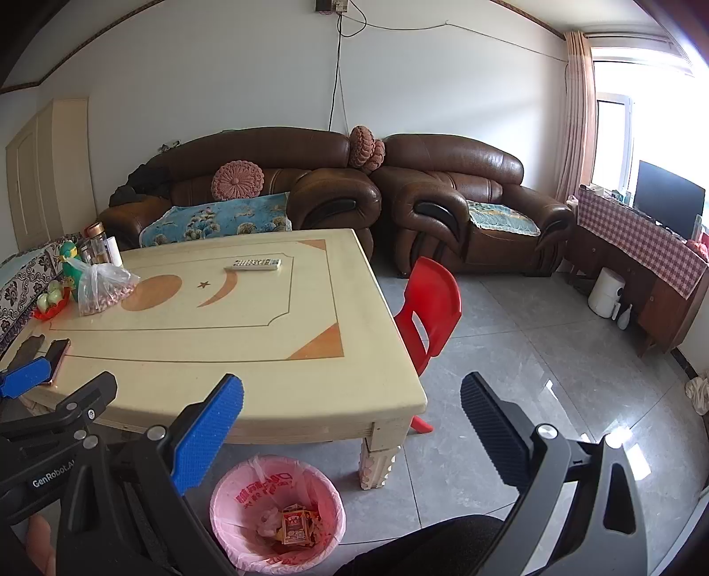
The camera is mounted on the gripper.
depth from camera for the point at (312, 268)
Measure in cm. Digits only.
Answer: 74.5
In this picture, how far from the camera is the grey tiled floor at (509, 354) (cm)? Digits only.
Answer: 110.3
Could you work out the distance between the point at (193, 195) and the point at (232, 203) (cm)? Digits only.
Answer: 47.7
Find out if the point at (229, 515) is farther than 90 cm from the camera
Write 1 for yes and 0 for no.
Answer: 0
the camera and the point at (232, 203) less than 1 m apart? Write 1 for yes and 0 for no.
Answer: 0
